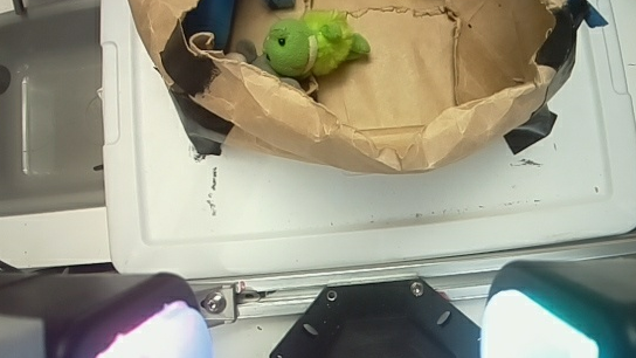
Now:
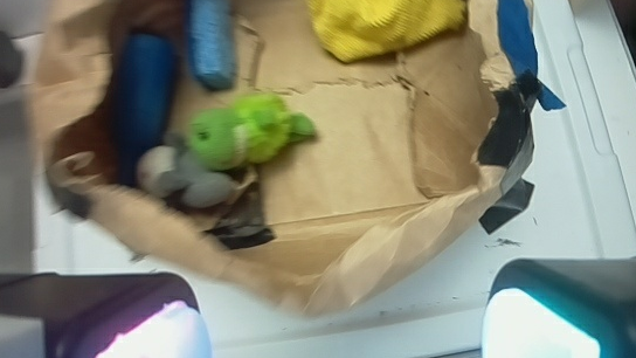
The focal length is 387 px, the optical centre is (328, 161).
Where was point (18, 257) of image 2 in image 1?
[68, 163]
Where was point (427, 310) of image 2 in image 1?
[456, 214]
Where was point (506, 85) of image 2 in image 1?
[560, 6]
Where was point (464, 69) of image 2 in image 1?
[504, 7]
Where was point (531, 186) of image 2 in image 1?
[554, 116]
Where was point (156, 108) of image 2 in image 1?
[224, 20]
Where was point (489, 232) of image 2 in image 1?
[514, 152]
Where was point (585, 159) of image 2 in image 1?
[603, 96]
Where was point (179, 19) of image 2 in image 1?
out of view
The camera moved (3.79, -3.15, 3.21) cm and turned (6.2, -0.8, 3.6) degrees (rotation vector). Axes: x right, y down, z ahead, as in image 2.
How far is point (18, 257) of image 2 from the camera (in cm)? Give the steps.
In image 1: (68, 163)
Lens distortion: too large to triangulate
Depth by eye ≈ 31.9 cm
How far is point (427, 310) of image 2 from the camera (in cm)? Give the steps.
In image 1: (456, 214)
Lens distortion: small
Without the rotation = (456, 214) rotated by (-6.2, 0.8, -3.6) degrees = (469, 249)
Shift in y = 249 − 310 = -61 px
Pixels from centre = 249 − 161 = 88 px
Depth = (focal length × move down − pixels from centre × move ahead) ÷ shift = (387 × (-3.15) − 88 × 3.21) ÷ (-61) = (-1219.05 − 282.48) ÷ (-61) = -1501.53 ÷ (-61) = 24.6 cm
